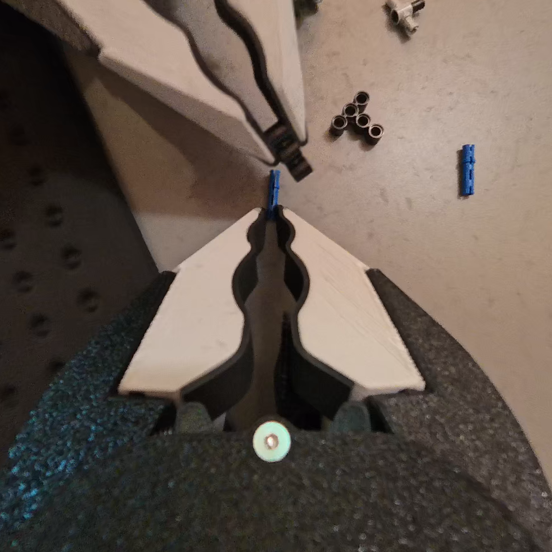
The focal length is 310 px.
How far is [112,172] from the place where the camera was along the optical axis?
15.4 cm

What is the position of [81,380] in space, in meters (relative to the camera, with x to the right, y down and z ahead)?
(-0.041, 0.021, 0.068)

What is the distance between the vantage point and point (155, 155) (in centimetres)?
15.6

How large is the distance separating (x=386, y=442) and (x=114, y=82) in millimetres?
198

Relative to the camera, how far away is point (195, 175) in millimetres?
155

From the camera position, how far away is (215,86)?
0.09 metres

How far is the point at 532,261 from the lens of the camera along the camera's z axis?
0.474 feet

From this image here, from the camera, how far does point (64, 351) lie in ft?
0.45

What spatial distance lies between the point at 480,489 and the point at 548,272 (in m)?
0.14

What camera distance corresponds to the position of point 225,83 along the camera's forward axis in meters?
0.15

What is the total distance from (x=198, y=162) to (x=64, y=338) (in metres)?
0.10

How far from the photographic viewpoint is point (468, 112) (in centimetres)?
14.6

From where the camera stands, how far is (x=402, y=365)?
71mm

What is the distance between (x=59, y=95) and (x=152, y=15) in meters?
0.10

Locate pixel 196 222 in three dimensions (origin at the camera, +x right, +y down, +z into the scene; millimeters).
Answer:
(-41, -28, 155)

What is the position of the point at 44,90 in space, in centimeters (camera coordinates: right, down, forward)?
(-11.5, -9.3, 14.4)
